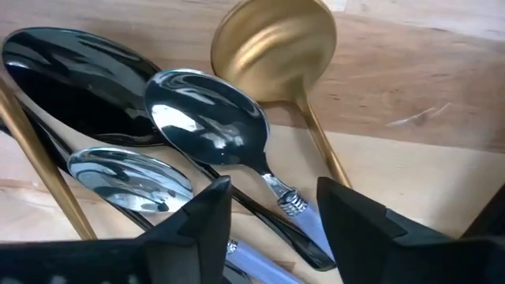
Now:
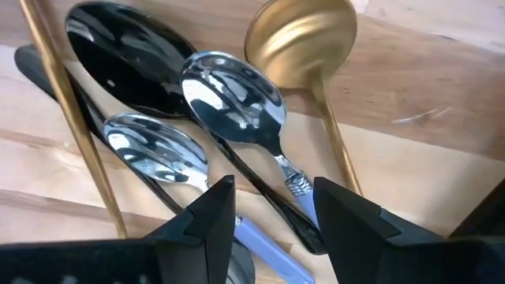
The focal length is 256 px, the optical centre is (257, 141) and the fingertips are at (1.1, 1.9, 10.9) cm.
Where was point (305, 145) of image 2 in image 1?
[294, 159]
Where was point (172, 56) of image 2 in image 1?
[131, 79]
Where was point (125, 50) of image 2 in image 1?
[73, 77]
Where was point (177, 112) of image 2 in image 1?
[148, 140]
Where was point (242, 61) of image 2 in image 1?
[212, 76]
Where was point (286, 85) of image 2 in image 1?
[266, 98]
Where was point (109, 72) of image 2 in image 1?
[63, 105]
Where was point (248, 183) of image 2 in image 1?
[238, 204]
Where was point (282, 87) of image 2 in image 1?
[262, 101]
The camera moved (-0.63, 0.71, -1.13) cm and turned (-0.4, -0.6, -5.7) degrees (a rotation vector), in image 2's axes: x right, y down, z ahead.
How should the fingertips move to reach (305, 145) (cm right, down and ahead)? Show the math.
In image 1: (294, 159)
Lens distortion: small
Without the rotation = (294, 159) rotated by (0.4, 0.6, 5.7) degrees = (295, 161)
Shift in y = 161 − 145 = 16 px
Pixels from centre = 161 − 141 = 20 px
Depth = (focal length × move down − pixels from centre × move ahead) ÷ shift = (256 × 0.71 − 20 × (-1.13)) ÷ 16 = (181.76 − (-22.6)) ÷ 16 = 204.36 ÷ 16 = 12.8 cm
Right of the camera = (x − centre x) × depth ÷ focal length = (305 − 257) × 12.8 ÷ 256 = 2.4 cm
Down from the camera = (y − centre y) × depth ÷ focal length = (145 − 141) × 12.8 ÷ 256 = 0.2 cm
From the fingertips = (right, down, depth) − fingertips = (2.4, 0.2, 12.8) − (1.1, 1.9, 10.9) = (1.3, -1.7, 1.9) cm
Is that point where the fingertips would close? no
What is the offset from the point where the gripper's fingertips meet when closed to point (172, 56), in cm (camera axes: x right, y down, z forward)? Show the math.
In image 1: (131, 79)
Lens distortion: small
Without the rotation = (131, 79) rotated by (0.4, 0.6, 5.7) degrees = (141, 65)
Shift in x = 141 − 172 = -31 px
Pixels from centre = 141 − 257 = -116 px
Depth = (focal length × move right − pixels from centre × move ahead) ÷ shift = (256 × (-0.63) − (-116) × (-1.13)) ÷ (-31) = (-161.28 − 131.08) ÷ (-31) = -292.36 ÷ (-31) = 9.4 cm
Right of the camera = (x − centre x) × depth ÷ focal length = (172 − 257) × 9.4 ÷ 256 = -3.1 cm
Down from the camera = (y − centre y) × depth ÷ focal length = (56 − 141) × 9.4 ÷ 256 = -3.1 cm
From the fingertips = (right, down, depth) − fingertips = (-3.1, -3.1, 9.4) − (1.1, 1.9, 10.9) = (-4.2, -5.0, -1.5) cm
Is that point where the fingertips would close? no
